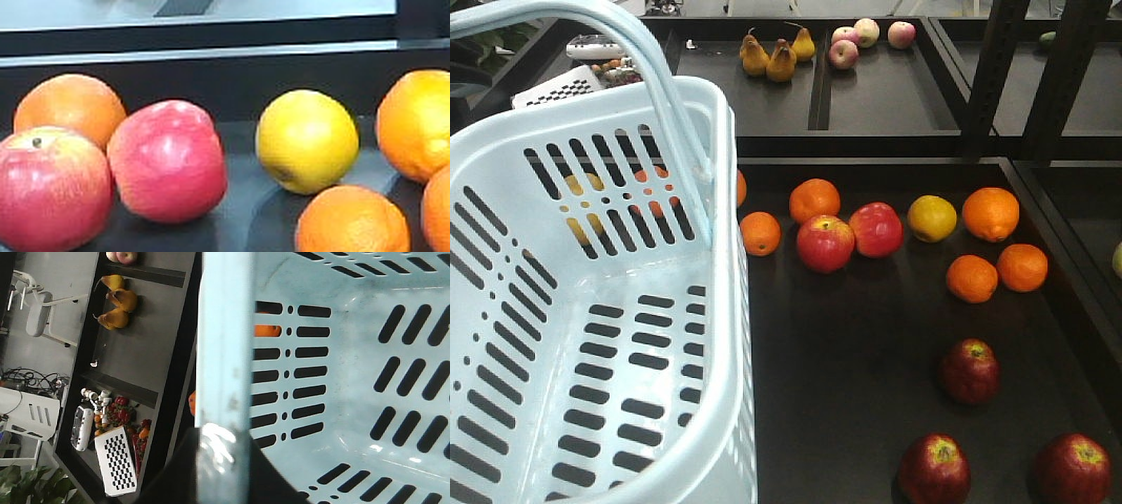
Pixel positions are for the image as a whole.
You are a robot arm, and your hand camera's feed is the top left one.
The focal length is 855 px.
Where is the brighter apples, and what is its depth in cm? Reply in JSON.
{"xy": [45, 192], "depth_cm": 58.9}
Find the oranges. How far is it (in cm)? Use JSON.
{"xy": [354, 237], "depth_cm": 53.0}
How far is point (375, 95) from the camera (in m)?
0.817
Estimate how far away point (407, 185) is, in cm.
69.9
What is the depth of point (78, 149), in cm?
61.4
